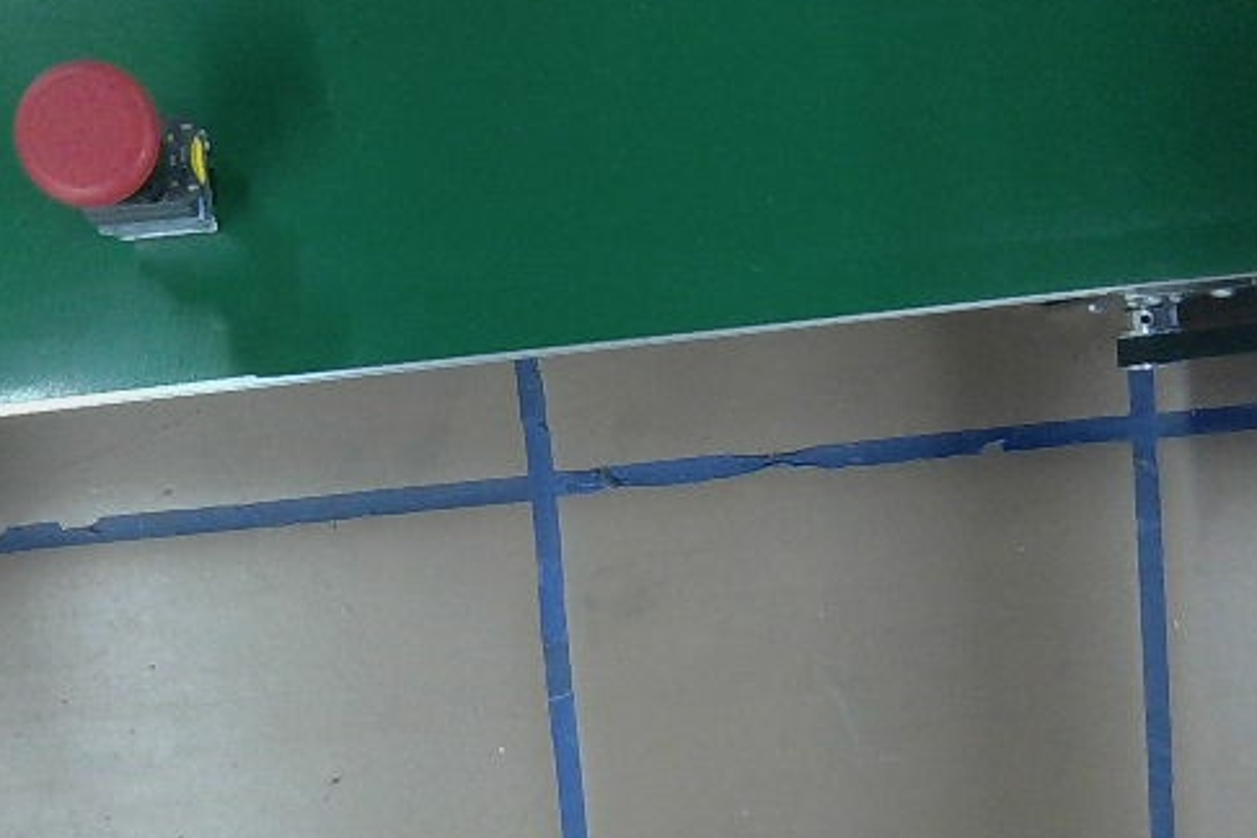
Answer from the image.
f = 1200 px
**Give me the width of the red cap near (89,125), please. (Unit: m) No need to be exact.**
0.04m

